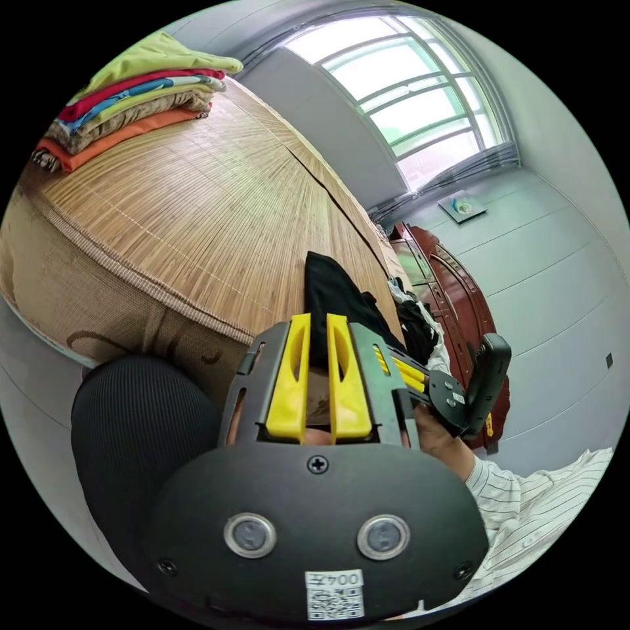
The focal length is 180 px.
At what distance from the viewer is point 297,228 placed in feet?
1.297

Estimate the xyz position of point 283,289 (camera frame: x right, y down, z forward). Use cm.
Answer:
(-5.3, -4.7, 27.2)

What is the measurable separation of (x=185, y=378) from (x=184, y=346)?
0.032 meters

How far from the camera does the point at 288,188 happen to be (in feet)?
1.470

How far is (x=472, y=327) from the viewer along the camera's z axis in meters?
1.320

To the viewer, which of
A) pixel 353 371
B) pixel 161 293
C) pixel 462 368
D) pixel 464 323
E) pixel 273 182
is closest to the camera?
pixel 353 371

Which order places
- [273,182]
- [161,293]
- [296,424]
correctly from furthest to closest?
[273,182] > [161,293] > [296,424]

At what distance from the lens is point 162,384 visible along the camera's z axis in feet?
0.382

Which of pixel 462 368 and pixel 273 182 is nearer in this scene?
pixel 273 182

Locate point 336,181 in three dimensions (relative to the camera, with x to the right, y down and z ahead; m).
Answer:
(0.148, -1.148, 1.266)

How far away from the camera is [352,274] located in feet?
1.913

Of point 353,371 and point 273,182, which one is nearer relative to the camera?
point 353,371

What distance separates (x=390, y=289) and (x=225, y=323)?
109.8 cm

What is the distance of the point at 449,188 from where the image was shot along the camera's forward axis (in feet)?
6.529

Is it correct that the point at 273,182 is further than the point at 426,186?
No

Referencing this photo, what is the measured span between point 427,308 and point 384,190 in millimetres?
1964

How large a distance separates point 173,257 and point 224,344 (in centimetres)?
10.3

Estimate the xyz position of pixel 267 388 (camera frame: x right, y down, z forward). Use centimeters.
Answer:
(-2.2, 2.8, 7.4)

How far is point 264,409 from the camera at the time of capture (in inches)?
2.58

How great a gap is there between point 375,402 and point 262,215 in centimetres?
34.4

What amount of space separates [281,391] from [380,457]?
46mm

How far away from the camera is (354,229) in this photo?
3.093 ft

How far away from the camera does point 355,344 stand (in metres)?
0.097
